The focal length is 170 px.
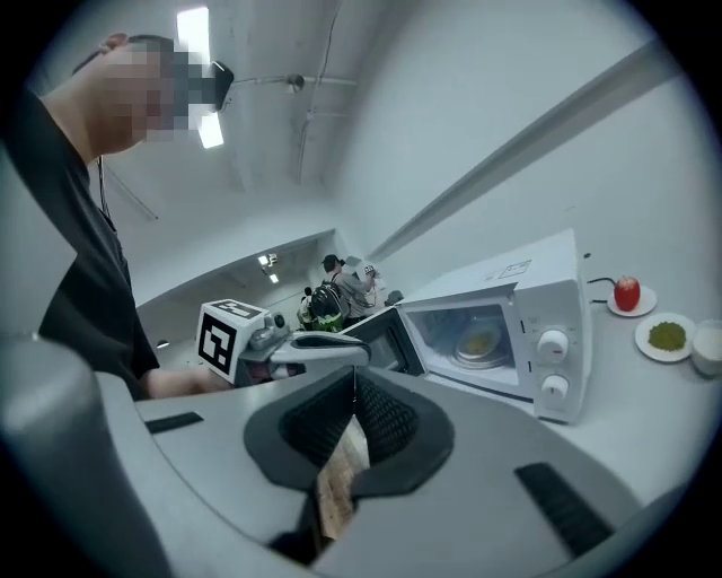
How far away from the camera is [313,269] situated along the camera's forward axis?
211.56 inches

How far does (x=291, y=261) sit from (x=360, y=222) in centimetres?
368.4

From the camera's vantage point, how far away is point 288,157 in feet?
7.114

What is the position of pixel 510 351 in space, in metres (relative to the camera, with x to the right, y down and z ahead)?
(0.366, 0.160, 0.321)

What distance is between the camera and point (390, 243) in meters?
2.191

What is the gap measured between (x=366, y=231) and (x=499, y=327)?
6.934 ft

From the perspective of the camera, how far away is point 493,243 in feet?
3.637

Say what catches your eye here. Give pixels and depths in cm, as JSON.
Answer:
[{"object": "round dish", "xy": [480, 342], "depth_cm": 43.0}]

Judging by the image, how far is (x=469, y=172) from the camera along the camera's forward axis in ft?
2.988

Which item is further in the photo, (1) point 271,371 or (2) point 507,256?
(2) point 507,256

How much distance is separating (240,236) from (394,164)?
2.219 m

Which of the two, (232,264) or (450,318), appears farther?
(232,264)

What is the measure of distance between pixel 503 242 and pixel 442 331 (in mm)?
1036

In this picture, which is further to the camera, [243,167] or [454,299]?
[243,167]

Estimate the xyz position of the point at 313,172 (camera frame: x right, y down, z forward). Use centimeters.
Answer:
(-78.7, -190.3, 248.9)

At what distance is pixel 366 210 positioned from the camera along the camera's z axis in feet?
6.899

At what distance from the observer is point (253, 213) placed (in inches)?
87.82

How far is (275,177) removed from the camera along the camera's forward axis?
7.970 feet
